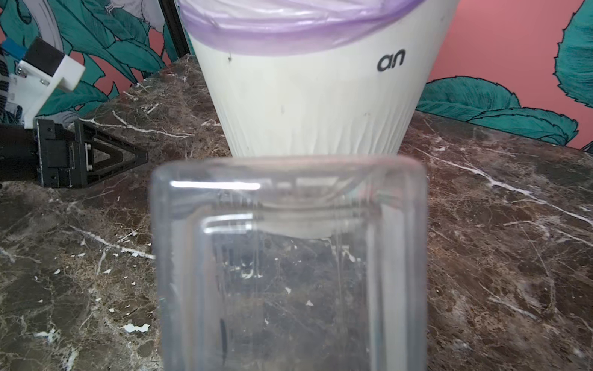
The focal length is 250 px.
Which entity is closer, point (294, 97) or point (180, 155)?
point (294, 97)

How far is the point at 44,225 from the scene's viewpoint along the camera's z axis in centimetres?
38.8

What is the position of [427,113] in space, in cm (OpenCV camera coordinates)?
(29.7, -15.2, 57.7)

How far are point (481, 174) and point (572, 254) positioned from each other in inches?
5.82

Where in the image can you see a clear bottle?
[291, 272]

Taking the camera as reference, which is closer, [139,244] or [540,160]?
[139,244]

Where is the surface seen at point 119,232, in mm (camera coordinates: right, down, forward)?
(-264, 66, 375)

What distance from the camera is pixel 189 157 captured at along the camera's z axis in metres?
0.48

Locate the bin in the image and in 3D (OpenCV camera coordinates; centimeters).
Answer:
(315, 109), at (1.4, -5.4, 19.6)

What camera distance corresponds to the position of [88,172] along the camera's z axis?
10.71 inches

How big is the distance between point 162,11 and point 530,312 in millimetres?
994

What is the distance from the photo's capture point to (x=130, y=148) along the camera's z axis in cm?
30.7

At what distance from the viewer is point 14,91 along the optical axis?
270mm

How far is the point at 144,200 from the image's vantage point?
41.4 centimetres

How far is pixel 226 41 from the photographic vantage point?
17.4 centimetres

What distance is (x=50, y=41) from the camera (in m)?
0.55

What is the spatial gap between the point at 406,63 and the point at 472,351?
0.917 ft

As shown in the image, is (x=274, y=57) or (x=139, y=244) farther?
(x=139, y=244)

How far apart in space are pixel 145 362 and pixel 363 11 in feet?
0.59
